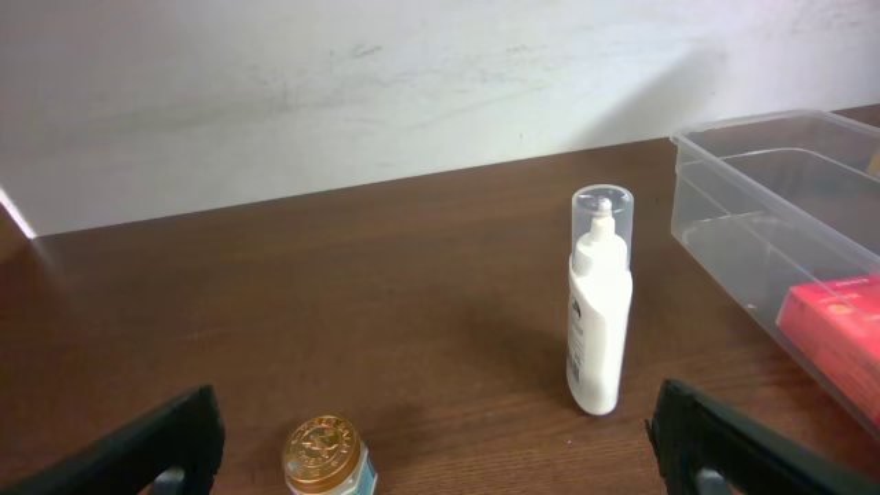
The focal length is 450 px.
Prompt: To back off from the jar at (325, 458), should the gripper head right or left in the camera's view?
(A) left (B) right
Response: (B) right

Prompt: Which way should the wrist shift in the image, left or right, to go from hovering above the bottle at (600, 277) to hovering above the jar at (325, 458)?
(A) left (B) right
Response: (A) left

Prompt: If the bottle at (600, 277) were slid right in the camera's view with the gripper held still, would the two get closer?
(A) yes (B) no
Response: (B) no

